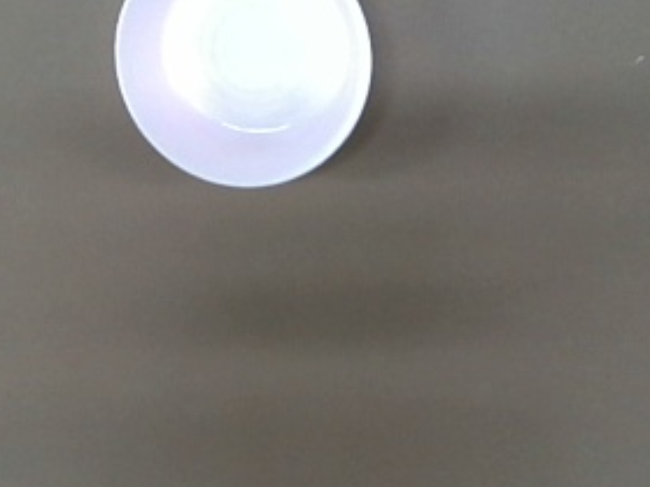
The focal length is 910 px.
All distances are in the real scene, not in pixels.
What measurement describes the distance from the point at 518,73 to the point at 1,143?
27.3 cm

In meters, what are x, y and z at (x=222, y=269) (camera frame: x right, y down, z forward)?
(-0.057, 0.014, 0.498)

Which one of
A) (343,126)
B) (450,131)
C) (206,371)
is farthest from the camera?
(206,371)

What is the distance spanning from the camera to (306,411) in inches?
20.62

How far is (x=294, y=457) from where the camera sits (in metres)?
0.535

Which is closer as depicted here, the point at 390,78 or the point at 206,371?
the point at 390,78

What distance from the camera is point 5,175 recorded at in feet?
1.599

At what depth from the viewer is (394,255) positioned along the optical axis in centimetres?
48.9

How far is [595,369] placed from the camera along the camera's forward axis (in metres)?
0.503

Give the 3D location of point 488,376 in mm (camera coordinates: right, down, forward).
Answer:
(92, 75, 509)

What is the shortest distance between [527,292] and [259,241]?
5.82 inches

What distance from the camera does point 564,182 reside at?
0.470 metres

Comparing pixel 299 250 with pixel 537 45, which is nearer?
pixel 537 45

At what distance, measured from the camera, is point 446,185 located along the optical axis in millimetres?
475

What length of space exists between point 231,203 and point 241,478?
0.567ft

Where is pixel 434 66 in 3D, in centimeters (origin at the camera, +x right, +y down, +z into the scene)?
(5.5, -8.8, 45.5)

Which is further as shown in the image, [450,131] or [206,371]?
[206,371]

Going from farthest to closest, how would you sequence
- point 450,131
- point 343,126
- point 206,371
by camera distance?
1. point 206,371
2. point 450,131
3. point 343,126

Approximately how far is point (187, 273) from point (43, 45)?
14.2 cm

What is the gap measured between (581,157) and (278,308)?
0.181m

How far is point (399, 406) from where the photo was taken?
519mm

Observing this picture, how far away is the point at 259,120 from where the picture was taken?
469mm

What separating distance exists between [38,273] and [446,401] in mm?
242
